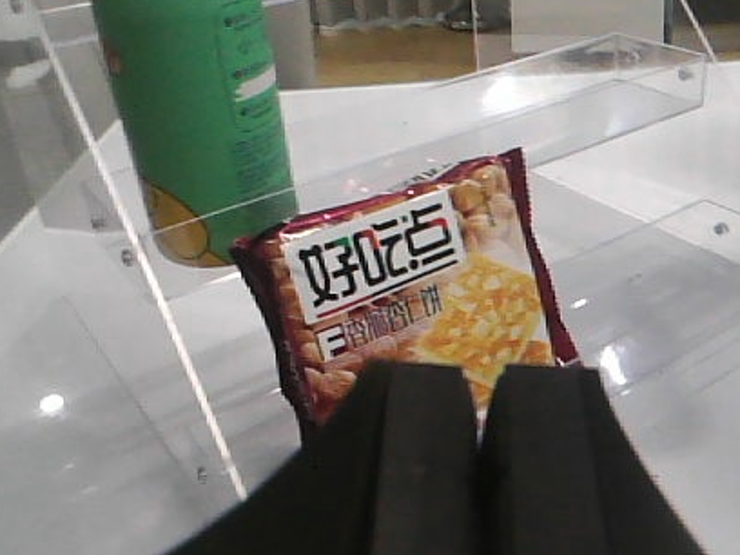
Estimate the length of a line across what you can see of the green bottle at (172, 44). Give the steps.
True span ≈ 6.4 cm
Opposite edges: (105, 59), (265, 24)
Span in pixels = sqrt((265 - 105)^2 + (59 - 24)^2) = 164 px
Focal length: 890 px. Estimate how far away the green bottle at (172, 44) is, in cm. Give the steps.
Distance = focal length * true span / span in pixels = 890 * 6.4 / 164 = 34.7 cm
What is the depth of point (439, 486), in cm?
9.0
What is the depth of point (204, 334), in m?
0.53
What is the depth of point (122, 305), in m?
0.57
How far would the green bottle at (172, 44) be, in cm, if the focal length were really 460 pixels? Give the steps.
Distance = focal length * true span / span in pixels = 460 * 6.4 / 164 = 18.0 cm
